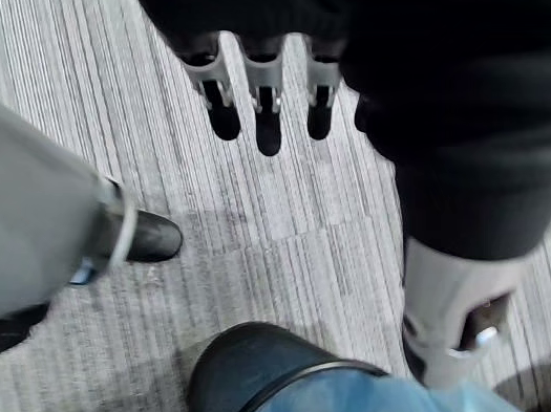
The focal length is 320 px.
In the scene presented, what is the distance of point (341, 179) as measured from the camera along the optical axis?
1.753 ft

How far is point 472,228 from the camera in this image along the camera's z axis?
5.4 cm

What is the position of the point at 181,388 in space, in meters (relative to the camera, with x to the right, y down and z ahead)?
(-0.124, 0.242, 0.430)

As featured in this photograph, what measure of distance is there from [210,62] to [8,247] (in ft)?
0.294

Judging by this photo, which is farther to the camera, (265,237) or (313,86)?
(265,237)

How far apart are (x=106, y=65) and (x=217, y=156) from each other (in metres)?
0.187

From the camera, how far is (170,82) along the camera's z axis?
470 millimetres

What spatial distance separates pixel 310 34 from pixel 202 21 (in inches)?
1.07

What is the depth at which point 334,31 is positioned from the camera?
0.064m

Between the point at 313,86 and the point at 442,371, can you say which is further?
the point at 313,86

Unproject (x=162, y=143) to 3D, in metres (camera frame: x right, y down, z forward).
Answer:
(-0.158, -0.089, 0.457)

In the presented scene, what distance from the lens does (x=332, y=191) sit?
0.526 m

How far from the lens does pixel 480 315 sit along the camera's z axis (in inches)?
2.39

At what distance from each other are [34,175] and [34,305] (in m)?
0.046

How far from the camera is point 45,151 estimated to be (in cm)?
11.2

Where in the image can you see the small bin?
(248,361)

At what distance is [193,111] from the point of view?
1.561ft

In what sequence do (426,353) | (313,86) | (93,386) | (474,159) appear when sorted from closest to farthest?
(474,159) < (426,353) < (313,86) < (93,386)
